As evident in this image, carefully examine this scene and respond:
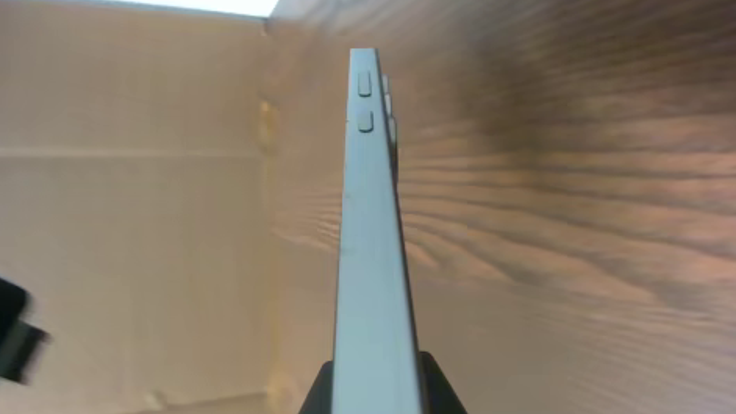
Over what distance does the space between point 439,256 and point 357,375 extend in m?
0.273

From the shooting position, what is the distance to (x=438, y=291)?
34.0 cm

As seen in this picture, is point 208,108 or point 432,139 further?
point 208,108

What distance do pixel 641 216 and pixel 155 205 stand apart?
2.233 feet

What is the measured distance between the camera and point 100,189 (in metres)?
0.707

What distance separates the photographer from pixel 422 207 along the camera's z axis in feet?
1.166

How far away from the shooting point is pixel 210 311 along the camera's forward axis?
0.763 meters

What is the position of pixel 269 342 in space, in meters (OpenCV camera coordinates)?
(-0.156, 0.216, 0.797)

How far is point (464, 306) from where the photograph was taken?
31.0 centimetres

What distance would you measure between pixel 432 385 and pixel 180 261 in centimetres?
72.7

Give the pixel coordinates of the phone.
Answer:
[371,249]

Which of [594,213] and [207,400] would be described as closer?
[594,213]

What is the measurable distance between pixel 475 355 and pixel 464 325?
19mm

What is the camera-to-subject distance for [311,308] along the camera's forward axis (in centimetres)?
60.7

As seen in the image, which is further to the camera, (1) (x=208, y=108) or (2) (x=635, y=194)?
(1) (x=208, y=108)

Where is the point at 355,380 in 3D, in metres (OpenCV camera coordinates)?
(-0.002, 0.023, 0.068)

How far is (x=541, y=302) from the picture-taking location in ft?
0.817

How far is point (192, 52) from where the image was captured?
0.756 m
